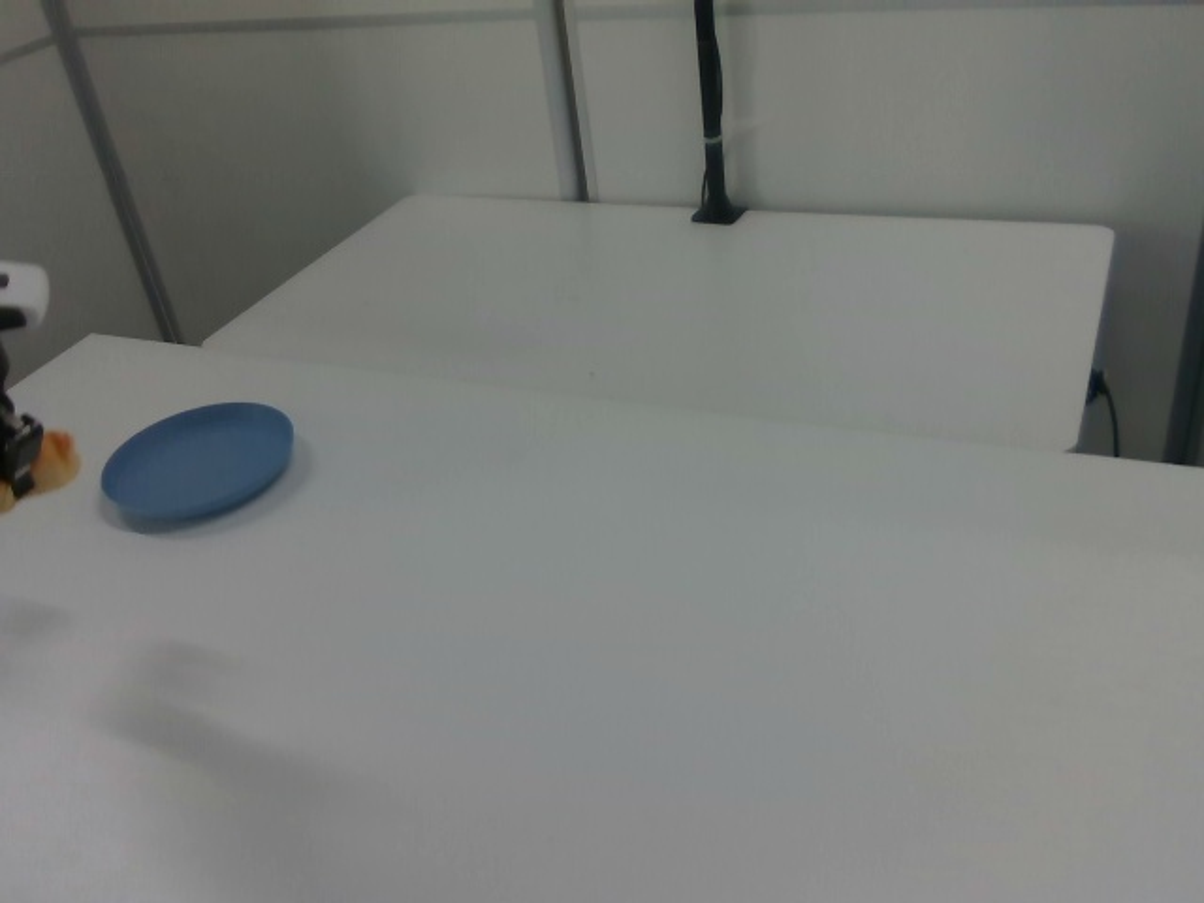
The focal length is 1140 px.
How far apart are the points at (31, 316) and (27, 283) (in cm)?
3.3
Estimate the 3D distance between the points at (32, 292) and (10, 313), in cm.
2.6
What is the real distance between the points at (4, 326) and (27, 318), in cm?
1.9
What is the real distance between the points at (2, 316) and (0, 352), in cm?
6.0
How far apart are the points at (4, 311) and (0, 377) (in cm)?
7.8
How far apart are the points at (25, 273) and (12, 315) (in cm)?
4.7
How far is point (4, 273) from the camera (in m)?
0.94
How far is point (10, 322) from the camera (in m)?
0.93
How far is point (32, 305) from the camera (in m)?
0.93
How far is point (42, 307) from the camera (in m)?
0.94
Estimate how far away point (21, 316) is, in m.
0.93
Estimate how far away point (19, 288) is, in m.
0.93
